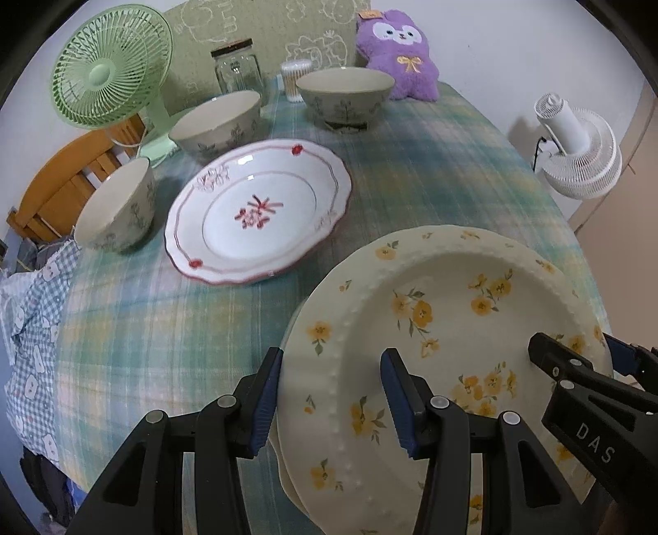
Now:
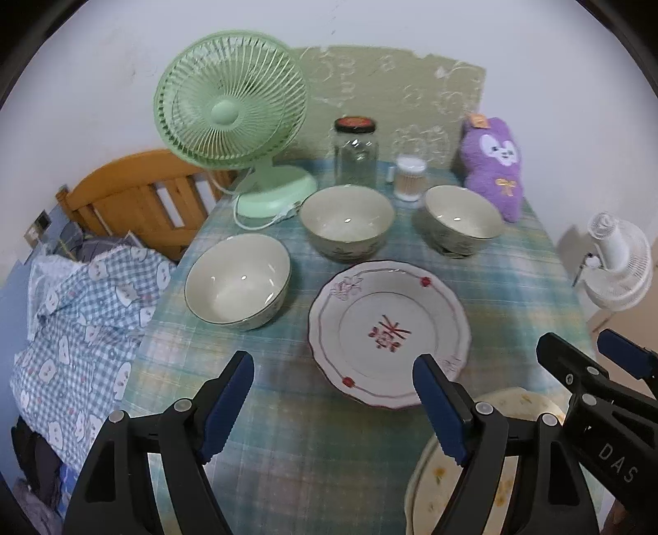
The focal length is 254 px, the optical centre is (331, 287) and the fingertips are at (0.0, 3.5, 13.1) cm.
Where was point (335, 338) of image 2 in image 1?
[199, 230]
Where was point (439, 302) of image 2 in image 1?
[314, 164]
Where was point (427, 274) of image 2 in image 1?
[299, 142]
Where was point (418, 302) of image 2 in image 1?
[291, 172]
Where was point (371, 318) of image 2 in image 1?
[239, 202]
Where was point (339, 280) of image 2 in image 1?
[203, 173]
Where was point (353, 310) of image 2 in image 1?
[220, 200]
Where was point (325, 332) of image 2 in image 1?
[184, 226]
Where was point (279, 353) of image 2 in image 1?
[154, 263]
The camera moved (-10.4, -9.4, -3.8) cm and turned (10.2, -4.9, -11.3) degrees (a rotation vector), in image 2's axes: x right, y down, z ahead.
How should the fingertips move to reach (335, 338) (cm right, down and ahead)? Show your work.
Match in image 1: (199, 230)
Lens distortion: too large to triangulate
Estimated depth ≈ 27.1 cm
Right of the camera = (x - centre x) × depth / focal length = (335 - 331) × 27.1 / 254 = 0.4 cm
Down from the camera = (y - centre y) × depth / focal length = (338 - 287) × 27.1 / 254 = 5.4 cm
From the fingertips = (right, down, depth) - fingertips = (0.4, 5.4, 27.1) - (0.0, 3.5, 13.1) = (0.4, 1.9, 14.0) cm
Between the fingers? no
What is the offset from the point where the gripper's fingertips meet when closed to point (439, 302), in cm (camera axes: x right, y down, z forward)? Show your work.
Match in image 1: (314, 164)
Lens distortion: too large to triangulate
Estimated depth ≈ 28.1 cm
Right of the camera ≈ 12.8 cm
Down from the camera ≈ 1.8 cm
From the fingertips = (right, down, depth) - fingertips = (12.8, 1.8, 28.1) - (0.0, 3.5, 13.1) = (12.8, -1.7, 15.0) cm
Between the fingers? no
